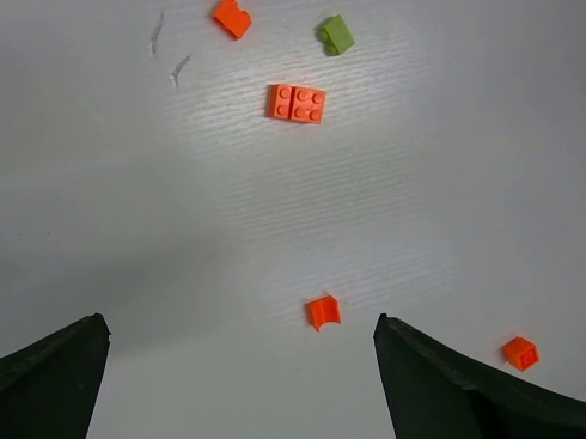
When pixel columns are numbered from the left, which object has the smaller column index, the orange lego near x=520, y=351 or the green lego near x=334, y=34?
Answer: the green lego
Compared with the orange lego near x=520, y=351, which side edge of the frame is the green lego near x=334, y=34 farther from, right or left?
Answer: right
